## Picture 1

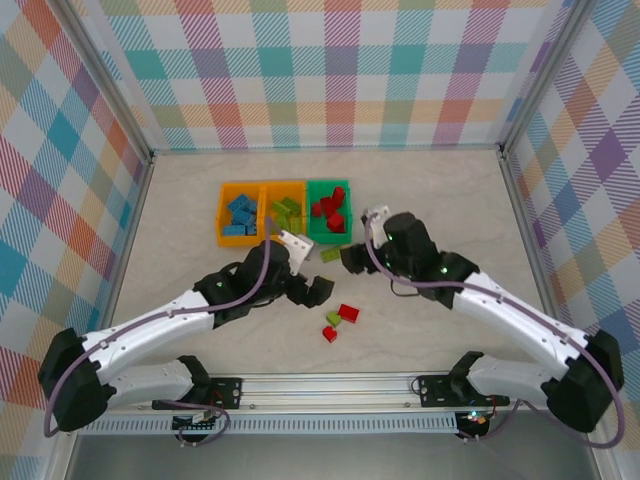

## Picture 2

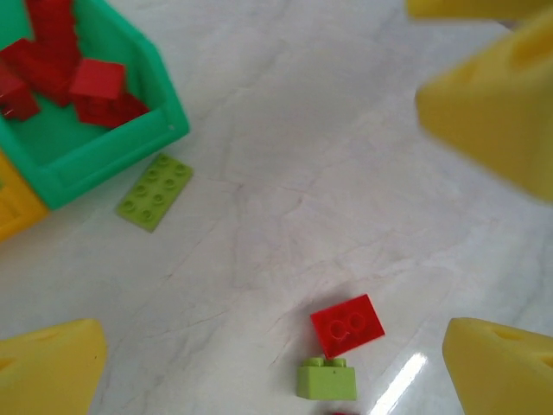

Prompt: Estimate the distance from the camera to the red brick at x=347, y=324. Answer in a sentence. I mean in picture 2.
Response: The red brick at x=347, y=324 is at a depth of 24.2 cm.

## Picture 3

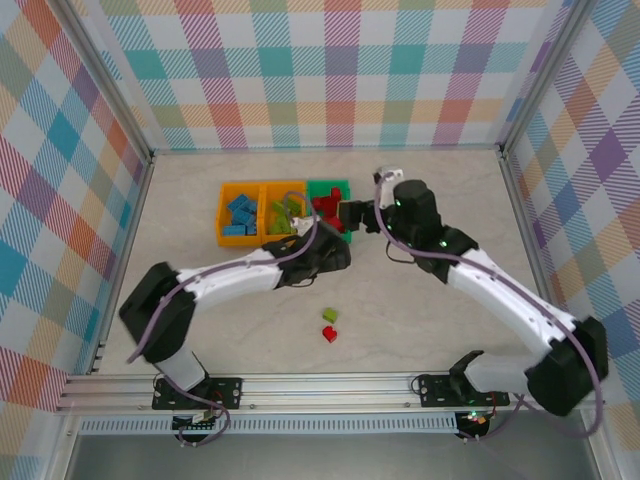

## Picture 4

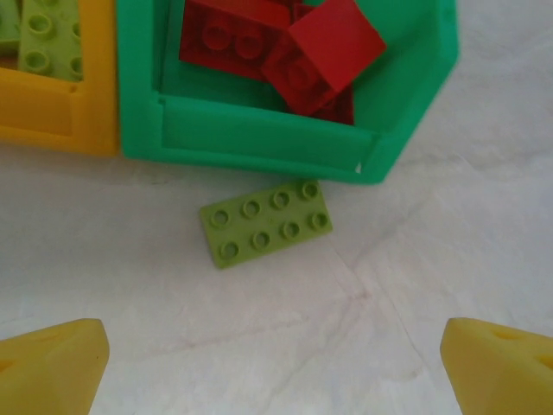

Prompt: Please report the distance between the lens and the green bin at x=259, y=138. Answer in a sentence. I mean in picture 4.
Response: Judging by eye, the green bin at x=259, y=138 is 14.0 cm from the camera.

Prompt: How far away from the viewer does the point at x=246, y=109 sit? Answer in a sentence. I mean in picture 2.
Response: The point at x=246, y=109 is at a depth of 33.7 cm.

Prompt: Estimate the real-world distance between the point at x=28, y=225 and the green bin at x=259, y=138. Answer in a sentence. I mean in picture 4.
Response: Between the point at x=28, y=225 and the green bin at x=259, y=138, the distance is 11.0 cm.

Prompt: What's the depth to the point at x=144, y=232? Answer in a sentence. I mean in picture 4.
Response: The depth of the point at x=144, y=232 is 16.3 cm.

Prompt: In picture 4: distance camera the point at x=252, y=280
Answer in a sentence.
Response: The point at x=252, y=280 appears at a camera distance of 17.4 cm.

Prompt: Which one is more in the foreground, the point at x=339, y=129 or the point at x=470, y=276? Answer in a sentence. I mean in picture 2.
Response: Measured from the camera, the closer of the point at x=339, y=129 and the point at x=470, y=276 is the point at x=470, y=276.

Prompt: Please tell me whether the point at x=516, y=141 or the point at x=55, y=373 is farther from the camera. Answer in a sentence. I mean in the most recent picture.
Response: Comparing the point at x=516, y=141 with the point at x=55, y=373, the object at greater depth is the point at x=516, y=141.

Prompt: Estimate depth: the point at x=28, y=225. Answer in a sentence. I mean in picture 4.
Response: Judging by eye, the point at x=28, y=225 is 15.0 cm from the camera.

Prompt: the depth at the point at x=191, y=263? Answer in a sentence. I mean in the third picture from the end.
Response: Judging by eye, the point at x=191, y=263 is 26.2 cm from the camera.

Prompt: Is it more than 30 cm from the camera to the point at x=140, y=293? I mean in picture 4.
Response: No

